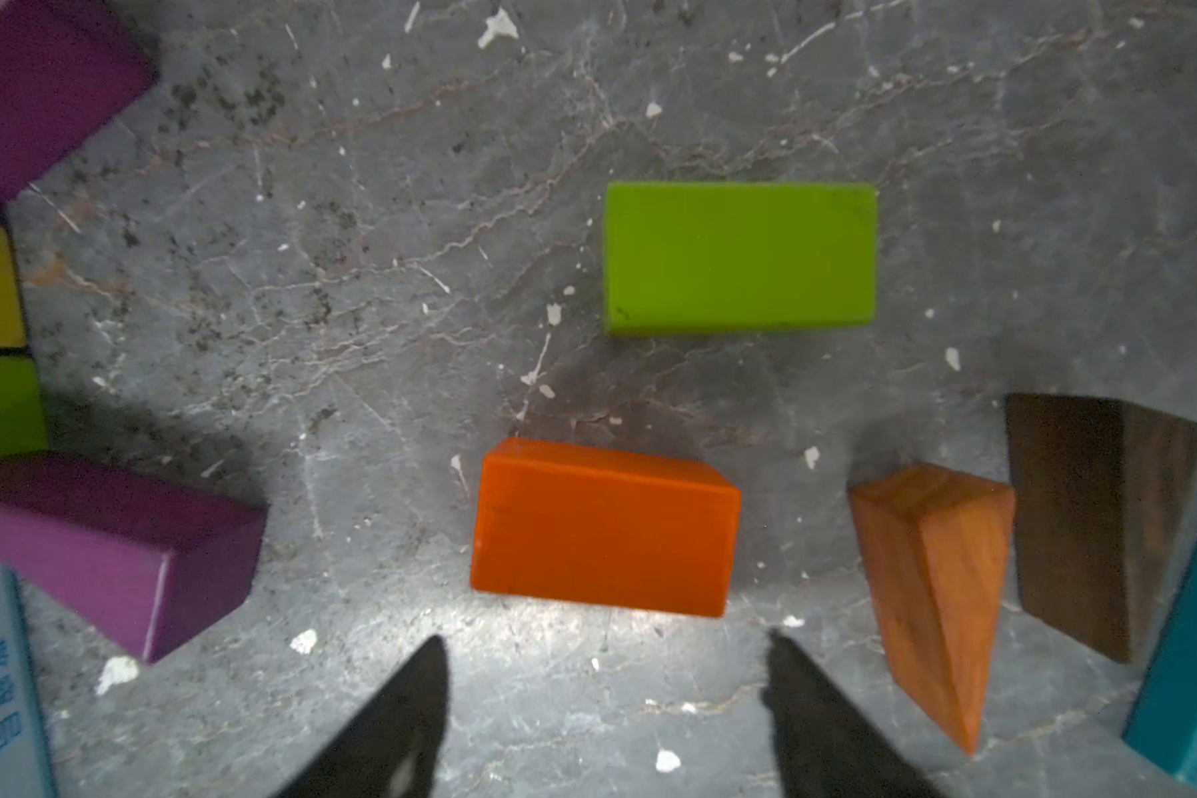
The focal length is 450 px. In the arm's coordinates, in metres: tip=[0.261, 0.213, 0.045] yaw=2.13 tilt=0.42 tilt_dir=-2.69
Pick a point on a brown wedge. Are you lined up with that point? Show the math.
Brown wedge: at (1094, 519)
Spot straight below the gripper: (614, 579)
Offset right in the image ≈ 0.125 m
Offset up in the image ≈ 0.022 m
Image right, in the arm's axes = (cos(yaw), sin(yaw)) = (cos(2.13), sin(2.13)) = (-0.531, 0.848)
Image up, in the arm's axes = (-sin(yaw), cos(yaw)) = (-0.848, -0.531)
Move = offset right × image right + offset up × image up = 0.125 × (-0.531, 0.848) + 0.022 × (-0.848, -0.531) = (-0.085, 0.094) m
Target = tip + move = (0.261, 0.213) + (-0.085, 0.094) = (0.176, 0.307) m
Length of the move = √((-0.085)² + 0.094²) = 0.127 m
Lined up (within 0.02 m)? 0.127 ≥ 0.02, so no
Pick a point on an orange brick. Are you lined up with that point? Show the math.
Orange brick: at (602, 527)
Spot straight below the gripper: (614, 579)
Offset right in the image ≈ -0.004 m
Offset up in the image ≈ 0.024 m
Image right, in the arm's axes = (cos(yaw), sin(yaw)) = (cos(2.13), sin(2.13)) = (-0.531, 0.848)
Image up, in the arm's axes = (-sin(yaw), cos(yaw)) = (-0.848, -0.531)
Move = offset right × image right + offset up × image up = -0.004 × (-0.531, 0.848) + 0.024 × (-0.848, -0.531) = (-0.018, -0.016) m
Target = tip + move = (0.261, 0.213) + (-0.018, -0.016) = (0.243, 0.197) m
Length of the move = √((-0.018)² + (-0.016)²) = 0.024 m
Lined up (within 0.02 m)? 0.024 ≥ 0.02, so no
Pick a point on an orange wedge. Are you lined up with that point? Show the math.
Orange wedge: at (935, 589)
Spot straight below the gripper: (614, 579)
Offset right in the image ≈ 0.077 m
Offset up in the image ≈ 0.008 m, ignoring height (the point only appears below the landing spot because of the viewpoint)
Image right, in the arm's axes = (cos(yaw), sin(yaw)) = (cos(2.13), sin(2.13)) = (-0.531, 0.848)
Image up, in the arm's axes = (-sin(yaw), cos(yaw)) = (-0.848, -0.531)
Move = offset right × image right + offset up × image up = 0.077 × (-0.531, 0.848) + 0.008 × (-0.848, -0.531) = (-0.048, 0.061) m
Target = tip + move = (0.261, 0.213) + (-0.048, 0.061) = (0.213, 0.274) m
Length of the move = √((-0.048)² + 0.061²) = 0.078 m
Lined up (within 0.02 m)? 0.078 ≥ 0.02, so no
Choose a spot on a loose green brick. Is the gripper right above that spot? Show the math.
Loose green brick: at (740, 257)
Spot straight below the gripper: (614, 579)
Offset right in the image ≈ 0.027 m
Offset up in the image ≈ 0.080 m
Image right, in the arm's axes = (cos(yaw), sin(yaw)) = (cos(2.13), sin(2.13)) = (-0.531, 0.848)
Image up, in the arm's axes = (-sin(yaw), cos(yaw)) = (-0.848, -0.531)
Move = offset right × image right + offset up × image up = 0.027 × (-0.531, 0.848) + 0.080 × (-0.848, -0.531) = (-0.082, -0.020) m
Target = tip + move = (0.261, 0.213) + (-0.082, -0.020) = (0.179, 0.193) m
Length of the move = √((-0.082)² + (-0.020)²) = 0.084 m
Lined up (within 0.02 m)? 0.084 ≥ 0.02, so no
